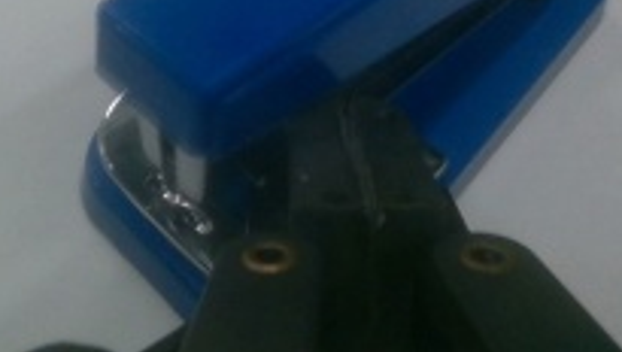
In this photo, of the point at 605,250 and the point at 490,329, the one closer to the camera is the point at 490,329.
In camera coordinates, the point at 480,253 has a depth of 7.4 cm.
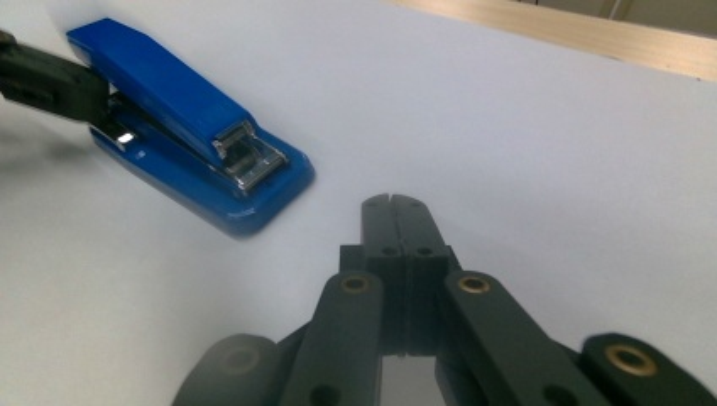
In this photo, of the point at 585,303 and the point at 173,82, the one closer to the camera is the point at 585,303.
In camera coordinates, the point at 469,90 has a depth of 21.0 cm.
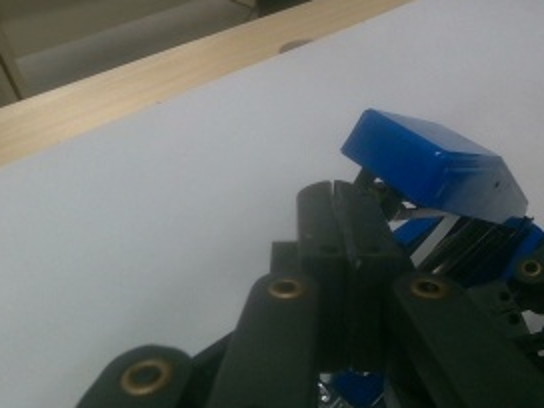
In this photo, of the point at 133,259 and the point at 359,59, the one closer to the camera is the point at 133,259.
In camera coordinates, the point at 95,67 has a depth of 130.9 cm.
